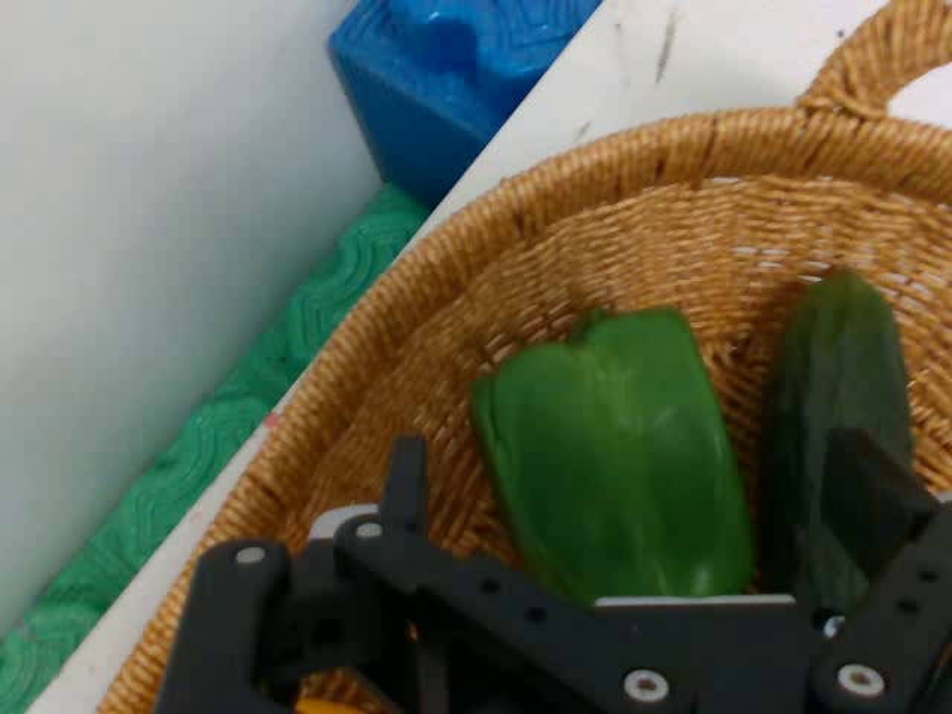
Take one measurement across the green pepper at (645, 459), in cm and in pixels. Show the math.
Physical span ≈ 5.9 cm
Endpoints: (505, 510), (725, 431)
Span in the image = √((725 − 505)² + (510 − 431)²) = 234 px
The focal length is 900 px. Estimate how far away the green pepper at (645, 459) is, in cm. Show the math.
Depth = focal length × physical span / span in the image = 900 × 5.9 / 234 = 22.7 cm
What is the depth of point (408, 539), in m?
0.129
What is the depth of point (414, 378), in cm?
24.1
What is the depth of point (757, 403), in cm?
26.8
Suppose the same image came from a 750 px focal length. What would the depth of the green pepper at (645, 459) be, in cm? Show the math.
Depth = focal length × physical span / span in the image = 750 × 5.9 / 234 = 18.9 cm
